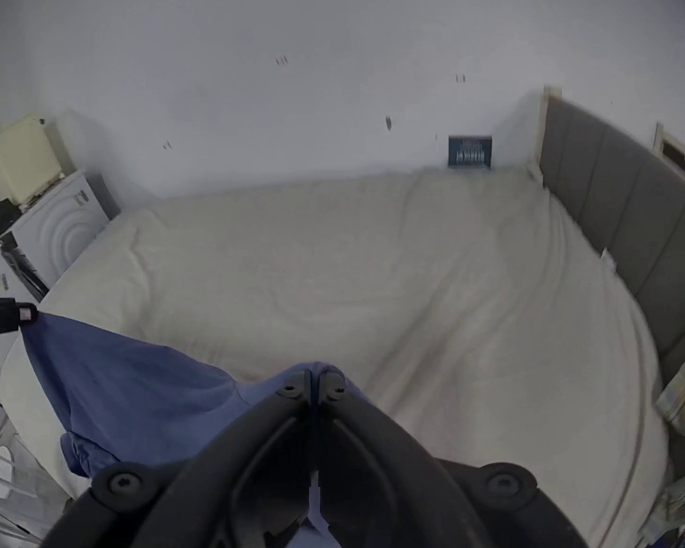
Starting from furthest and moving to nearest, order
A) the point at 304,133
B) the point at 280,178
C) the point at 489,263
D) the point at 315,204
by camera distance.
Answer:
the point at 280,178 > the point at 304,133 > the point at 315,204 > the point at 489,263

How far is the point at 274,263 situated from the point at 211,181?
74.7 cm

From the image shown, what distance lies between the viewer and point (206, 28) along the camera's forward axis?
0.613 m

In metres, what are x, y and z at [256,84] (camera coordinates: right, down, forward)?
(-0.301, -0.689, 0.786)

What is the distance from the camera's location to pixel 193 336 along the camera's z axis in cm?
50.8

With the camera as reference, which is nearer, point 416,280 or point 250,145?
point 416,280

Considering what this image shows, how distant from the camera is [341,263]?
24.32 inches

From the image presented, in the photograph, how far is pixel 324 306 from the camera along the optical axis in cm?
53.6

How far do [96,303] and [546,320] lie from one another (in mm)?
1173

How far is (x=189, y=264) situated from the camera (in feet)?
2.261

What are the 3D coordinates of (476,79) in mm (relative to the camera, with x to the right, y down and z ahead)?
(484, -652, 696)

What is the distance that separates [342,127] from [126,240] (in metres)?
0.979

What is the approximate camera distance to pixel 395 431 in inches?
2.82

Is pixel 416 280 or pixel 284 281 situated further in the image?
pixel 284 281

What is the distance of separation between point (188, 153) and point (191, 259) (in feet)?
2.081

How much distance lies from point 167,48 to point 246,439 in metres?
1.277

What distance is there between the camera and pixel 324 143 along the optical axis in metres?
0.941

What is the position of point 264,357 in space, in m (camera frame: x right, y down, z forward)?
(-0.140, 0.155, 0.467)

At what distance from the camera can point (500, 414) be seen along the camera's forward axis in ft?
1.103

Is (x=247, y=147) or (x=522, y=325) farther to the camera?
(x=247, y=147)

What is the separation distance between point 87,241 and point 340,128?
1.433 m

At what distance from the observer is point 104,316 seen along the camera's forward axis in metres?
0.565

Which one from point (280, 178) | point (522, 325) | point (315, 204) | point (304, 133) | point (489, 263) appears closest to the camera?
point (522, 325)
